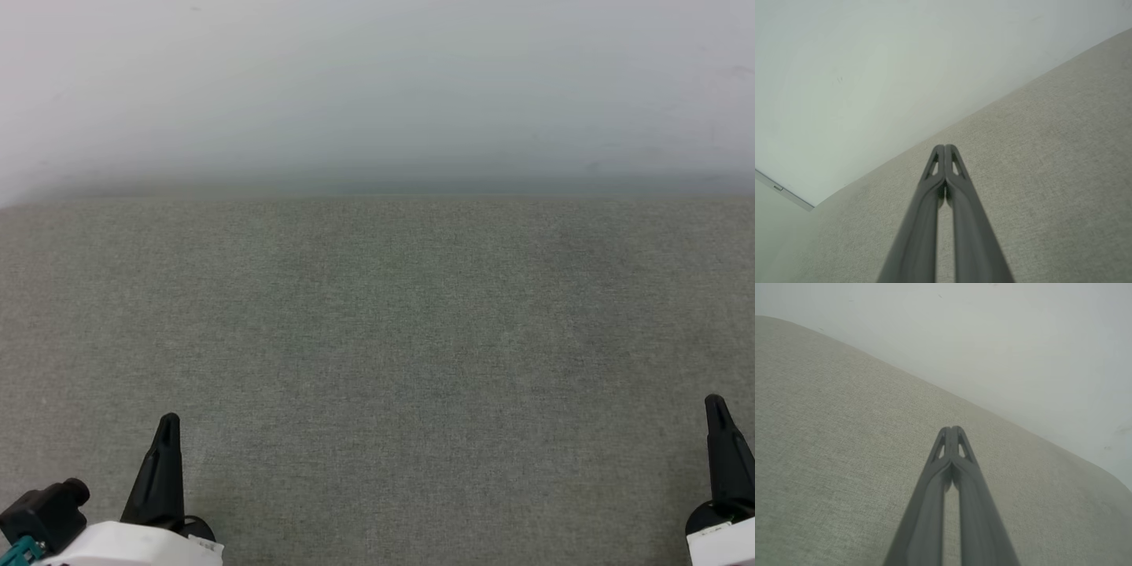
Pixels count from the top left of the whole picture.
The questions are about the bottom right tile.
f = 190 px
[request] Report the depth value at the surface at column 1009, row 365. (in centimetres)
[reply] approx. 58.6 cm
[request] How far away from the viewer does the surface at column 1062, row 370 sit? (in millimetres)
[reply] approx. 579 mm
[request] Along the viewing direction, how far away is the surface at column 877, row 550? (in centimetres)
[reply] approx. 16.7 cm
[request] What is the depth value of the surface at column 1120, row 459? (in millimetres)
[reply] approx. 787 mm
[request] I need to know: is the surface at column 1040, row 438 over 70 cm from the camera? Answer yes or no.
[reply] no
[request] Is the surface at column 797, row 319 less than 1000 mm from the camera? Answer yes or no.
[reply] yes
